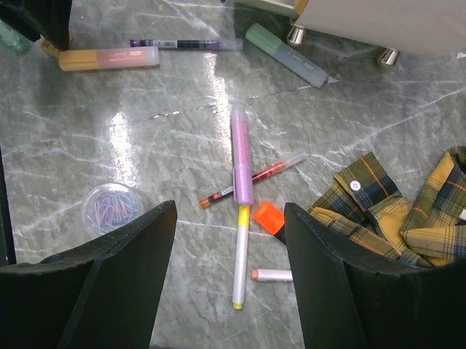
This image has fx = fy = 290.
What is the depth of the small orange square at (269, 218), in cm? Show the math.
Physical size ~ 2.7 cm
Edges: (263, 227), (277, 208)
Size in pixels = sqrt((277 - 263)**2 + (227 - 208)**2) = 24 px
Distance = focal length * physical size / size in pixels = 290 * 2.7 / 24 = 32.6 cm
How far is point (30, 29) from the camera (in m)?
0.316
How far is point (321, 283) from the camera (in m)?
0.081
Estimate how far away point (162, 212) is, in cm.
12.5
